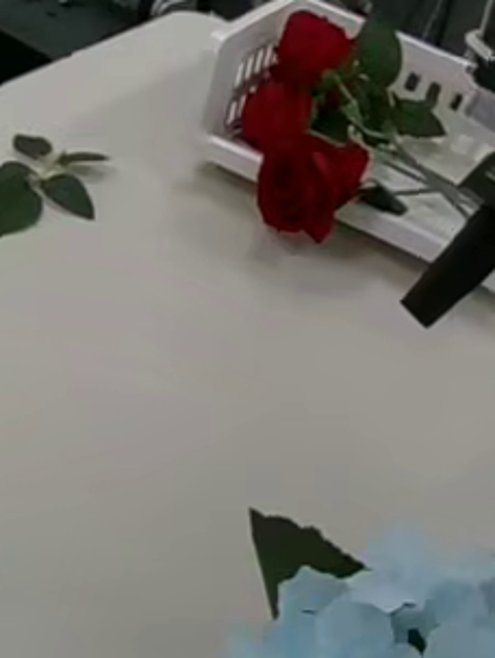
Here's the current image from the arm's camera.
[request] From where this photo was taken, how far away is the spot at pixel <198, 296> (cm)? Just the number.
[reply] 63.5
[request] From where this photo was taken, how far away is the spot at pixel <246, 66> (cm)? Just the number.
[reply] 79.4
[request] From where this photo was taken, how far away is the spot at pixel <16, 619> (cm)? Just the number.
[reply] 40.8
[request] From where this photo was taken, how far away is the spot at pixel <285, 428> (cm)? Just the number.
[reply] 55.3
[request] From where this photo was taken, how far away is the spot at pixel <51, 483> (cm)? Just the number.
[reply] 47.3
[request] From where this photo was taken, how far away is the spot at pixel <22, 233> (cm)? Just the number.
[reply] 63.6
